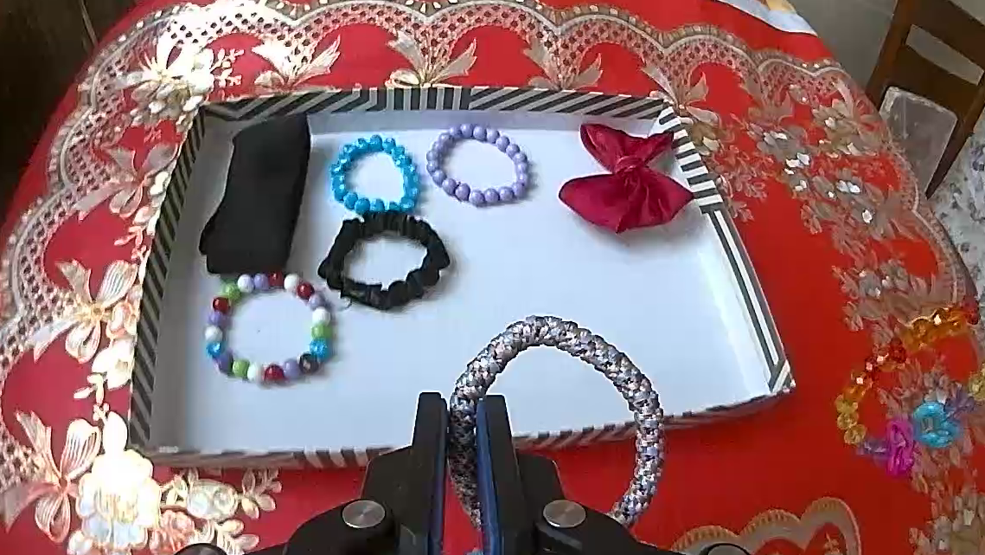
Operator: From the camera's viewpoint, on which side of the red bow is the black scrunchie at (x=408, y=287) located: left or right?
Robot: left
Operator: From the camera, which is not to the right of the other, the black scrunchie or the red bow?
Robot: the black scrunchie
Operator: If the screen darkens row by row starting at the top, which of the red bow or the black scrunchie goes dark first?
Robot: the red bow
